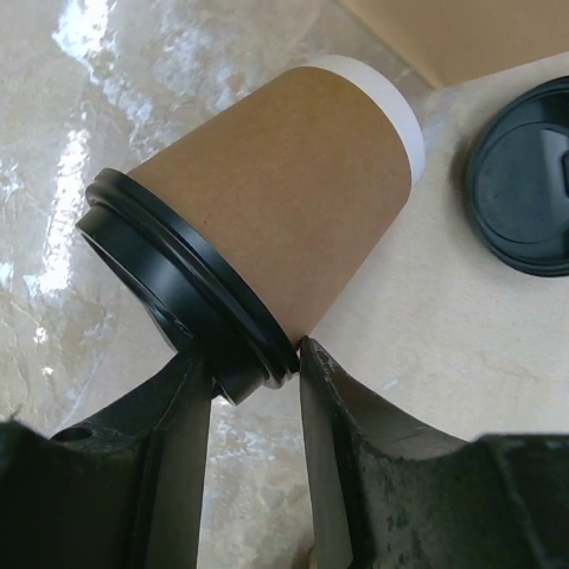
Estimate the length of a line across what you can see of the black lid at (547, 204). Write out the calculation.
Real size ≈ 9.1 cm
Edges: (547, 82), (547, 275)
Size in pixels = 275 - 82 = 193 px
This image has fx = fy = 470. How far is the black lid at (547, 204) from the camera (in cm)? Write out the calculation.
Distance = focal length · real size / size in pixels = 470 · 9.1 / 193 = 22.2 cm
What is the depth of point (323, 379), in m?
0.104
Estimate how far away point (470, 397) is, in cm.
25.5
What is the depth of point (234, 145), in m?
0.141
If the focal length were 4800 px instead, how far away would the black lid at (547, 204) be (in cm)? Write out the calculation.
Distance = focal length · real size / size in pixels = 4800 · 9.1 / 193 = 226.3 cm
